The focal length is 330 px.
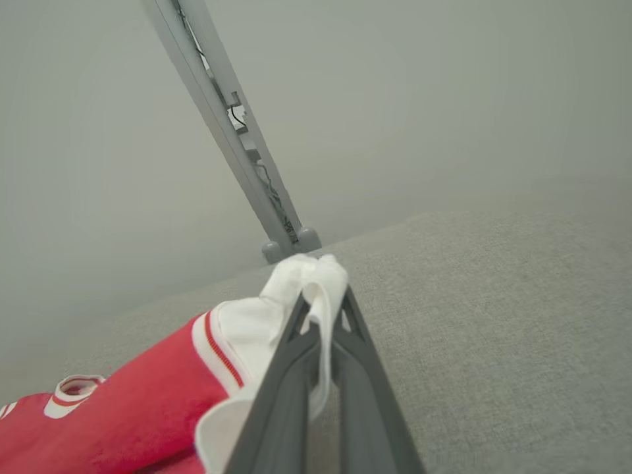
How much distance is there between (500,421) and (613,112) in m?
0.636

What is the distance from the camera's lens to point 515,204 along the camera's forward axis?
0.972 ft

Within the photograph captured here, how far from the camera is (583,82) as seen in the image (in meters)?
0.510

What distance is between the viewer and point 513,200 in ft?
0.997

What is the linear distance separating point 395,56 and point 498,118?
199 mm

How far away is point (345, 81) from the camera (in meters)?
0.498

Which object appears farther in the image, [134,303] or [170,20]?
[134,303]

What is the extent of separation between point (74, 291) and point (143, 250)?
0.184m

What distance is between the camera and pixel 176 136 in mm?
519

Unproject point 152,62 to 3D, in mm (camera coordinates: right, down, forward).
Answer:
(-226, -240, 467)

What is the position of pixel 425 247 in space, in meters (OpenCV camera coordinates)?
(0.095, 0.010, 0.283)

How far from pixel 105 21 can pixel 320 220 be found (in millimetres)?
419

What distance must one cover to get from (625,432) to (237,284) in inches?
12.15

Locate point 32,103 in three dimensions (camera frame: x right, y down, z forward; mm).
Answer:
(-408, -192, 477)

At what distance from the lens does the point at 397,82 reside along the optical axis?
502 millimetres

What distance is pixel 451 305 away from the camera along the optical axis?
0.715 ft

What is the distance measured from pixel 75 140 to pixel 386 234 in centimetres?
49.5

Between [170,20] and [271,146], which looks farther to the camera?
[271,146]

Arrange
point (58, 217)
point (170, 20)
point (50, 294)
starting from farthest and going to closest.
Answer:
point (50, 294) → point (58, 217) → point (170, 20)

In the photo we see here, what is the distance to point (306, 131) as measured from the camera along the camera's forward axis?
535mm

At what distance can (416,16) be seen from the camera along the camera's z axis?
459 mm

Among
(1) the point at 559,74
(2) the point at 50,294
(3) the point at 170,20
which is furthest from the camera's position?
(2) the point at 50,294

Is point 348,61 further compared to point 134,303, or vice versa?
point 134,303
